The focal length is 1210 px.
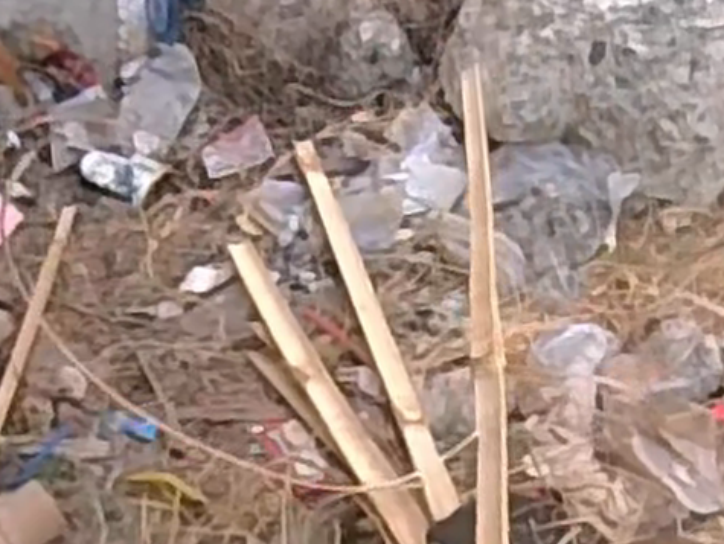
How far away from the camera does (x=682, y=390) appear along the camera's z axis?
1018 millimetres

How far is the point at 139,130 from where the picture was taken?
4.479 ft

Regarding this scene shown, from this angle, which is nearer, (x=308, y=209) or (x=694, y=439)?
(x=694, y=439)

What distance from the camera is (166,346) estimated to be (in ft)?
3.707

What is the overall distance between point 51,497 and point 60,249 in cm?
33.6

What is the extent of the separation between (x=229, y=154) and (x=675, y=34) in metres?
0.499

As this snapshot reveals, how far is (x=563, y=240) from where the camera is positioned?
1.144 metres

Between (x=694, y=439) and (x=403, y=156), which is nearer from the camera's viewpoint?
(x=694, y=439)

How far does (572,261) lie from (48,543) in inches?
20.48

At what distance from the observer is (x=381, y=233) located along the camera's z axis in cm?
120.5

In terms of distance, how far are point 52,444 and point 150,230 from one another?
0.282 meters

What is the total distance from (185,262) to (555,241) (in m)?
0.365

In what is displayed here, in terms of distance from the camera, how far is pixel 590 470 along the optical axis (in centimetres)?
96.5

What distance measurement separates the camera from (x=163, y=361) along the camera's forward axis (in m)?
1.116

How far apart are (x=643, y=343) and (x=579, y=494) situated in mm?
190

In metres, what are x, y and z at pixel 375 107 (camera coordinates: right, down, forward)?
(0.016, -0.178, 1.302)

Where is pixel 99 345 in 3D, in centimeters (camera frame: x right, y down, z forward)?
(-23.7, 6.6, 113.9)

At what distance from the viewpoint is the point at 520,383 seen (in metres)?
1.048

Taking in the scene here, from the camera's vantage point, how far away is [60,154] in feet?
4.445

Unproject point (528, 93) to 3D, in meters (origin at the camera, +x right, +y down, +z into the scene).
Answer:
(0.162, -0.175, 1.165)
